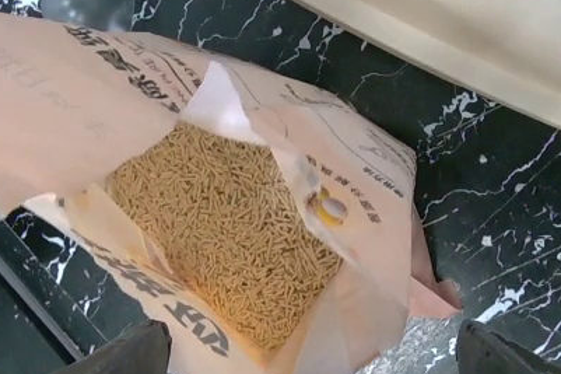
Input: Depth reading at the bag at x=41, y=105? I need it in cm. Round it.
Output: Estimated at 12 cm.
Input: Verify: TCP axis passes within 3 cm of the bag. True or false?
Output: false
